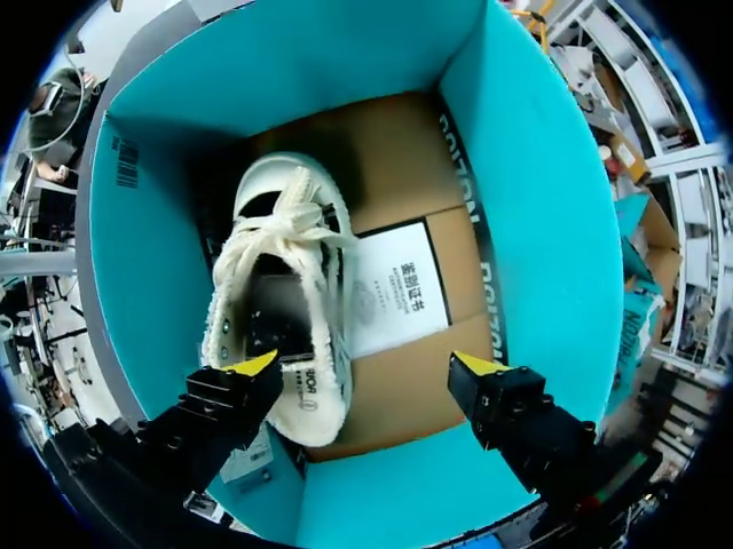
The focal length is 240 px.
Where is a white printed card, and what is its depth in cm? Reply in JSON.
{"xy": [395, 292], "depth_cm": 22.8}
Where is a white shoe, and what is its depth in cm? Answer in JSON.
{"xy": [281, 310], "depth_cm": 15.5}
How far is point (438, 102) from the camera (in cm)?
19.8
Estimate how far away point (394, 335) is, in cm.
23.0
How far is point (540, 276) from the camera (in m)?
0.149
